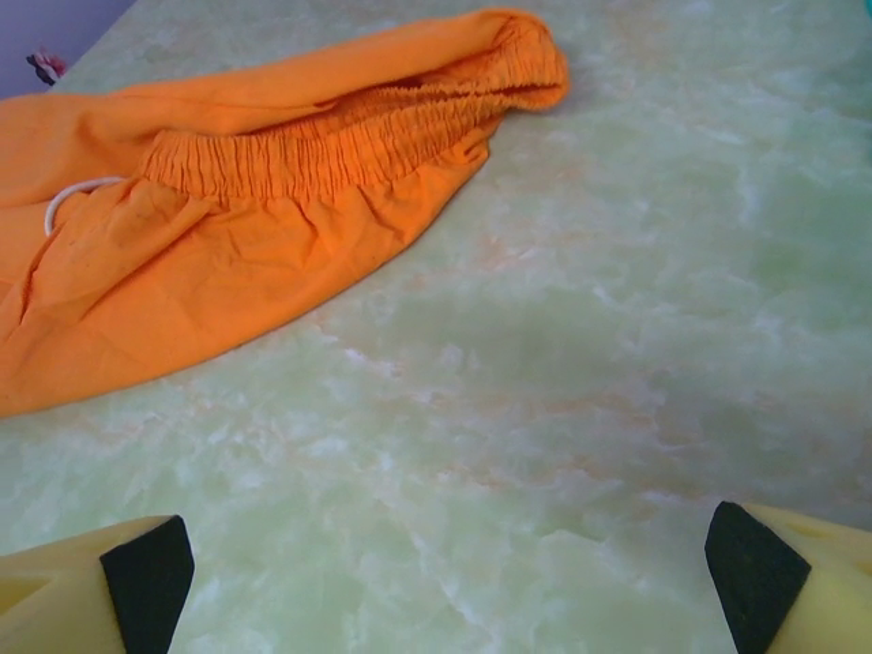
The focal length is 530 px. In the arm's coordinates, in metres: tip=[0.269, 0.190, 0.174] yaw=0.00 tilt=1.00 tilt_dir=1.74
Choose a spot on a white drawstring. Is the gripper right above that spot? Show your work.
White drawstring: at (63, 192)
Spot straight below the gripper: (550, 600)
Offset right in the image: about -0.301 m
Offset up in the image: about 0.264 m
Image right, in the arm's axes = (cos(yaw), sin(yaw)) = (cos(0.00), sin(0.00)) = (1.000, 0.000)
Image up, in the arm's axes = (-sin(yaw), cos(yaw)) = (0.000, 1.000)
Move = offset right * image right + offset up * image up = -0.301 * (1.000, 0.000) + 0.264 * (0.000, 1.000) = (-0.301, 0.264) m
Goal = tip + move = (0.269, 0.190) + (-0.301, 0.264) = (-0.032, 0.454) m
Length of the move = sqrt((-0.301)^2 + 0.264^2) = 0.400 m
Lined up (within 0.02 m)? 0.400 >= 0.02, so no
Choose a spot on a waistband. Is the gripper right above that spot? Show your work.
Waistband: at (327, 157)
Spot straight below the gripper: (550, 600)
Offset right in the image: about -0.107 m
Offset up in the image: about 0.262 m
Image right, in the arm's axes = (cos(yaw), sin(yaw)) = (cos(0.00), sin(0.00)) = (1.000, 0.000)
Image up, in the arm's axes = (-sin(yaw), cos(yaw)) = (0.000, 1.000)
Move = offset right * image right + offset up * image up = -0.107 * (1.000, 0.000) + 0.262 * (0.000, 1.000) = (-0.107, 0.262) m
Goal = tip + move = (0.269, 0.190) + (-0.107, 0.262) = (0.162, 0.452) m
Length of the move = sqrt((-0.107)^2 + 0.262^2) = 0.283 m
Lined up (within 0.02 m)? 0.283 >= 0.02, so no
